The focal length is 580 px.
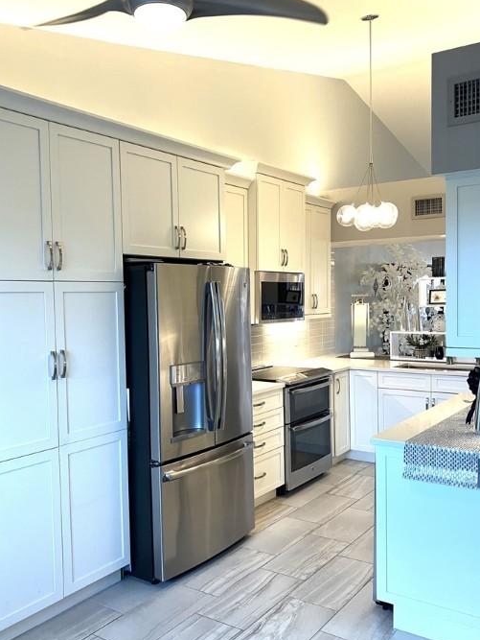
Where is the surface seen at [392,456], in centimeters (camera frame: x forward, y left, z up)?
(269, -71, -63)

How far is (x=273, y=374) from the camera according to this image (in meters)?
4.71

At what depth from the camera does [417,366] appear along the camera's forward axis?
543 cm

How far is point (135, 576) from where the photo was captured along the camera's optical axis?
10.6 ft

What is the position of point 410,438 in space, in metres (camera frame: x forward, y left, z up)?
(2.68, -0.79, -0.55)

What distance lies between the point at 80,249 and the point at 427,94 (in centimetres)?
391

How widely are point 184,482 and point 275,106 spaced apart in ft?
10.9

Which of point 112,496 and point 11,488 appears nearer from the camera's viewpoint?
point 11,488

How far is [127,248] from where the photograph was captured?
10.4ft

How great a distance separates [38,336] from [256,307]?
213cm

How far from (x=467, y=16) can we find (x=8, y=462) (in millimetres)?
3884

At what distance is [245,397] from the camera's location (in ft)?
12.1

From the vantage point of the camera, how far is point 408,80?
5185mm

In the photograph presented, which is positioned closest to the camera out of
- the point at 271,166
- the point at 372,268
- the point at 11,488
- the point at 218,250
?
the point at 11,488

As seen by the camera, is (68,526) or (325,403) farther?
(325,403)

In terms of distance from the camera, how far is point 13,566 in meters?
2.61

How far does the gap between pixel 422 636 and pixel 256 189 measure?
3.16 meters

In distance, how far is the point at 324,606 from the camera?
2.89 meters

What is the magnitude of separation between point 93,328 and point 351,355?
3583 millimetres

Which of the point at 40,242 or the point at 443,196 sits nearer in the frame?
the point at 40,242

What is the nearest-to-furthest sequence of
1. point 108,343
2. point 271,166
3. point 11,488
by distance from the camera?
point 11,488 → point 108,343 → point 271,166

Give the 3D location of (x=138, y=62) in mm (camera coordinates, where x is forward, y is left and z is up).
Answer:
(3836, 663, 1676)

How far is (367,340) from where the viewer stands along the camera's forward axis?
6.17m
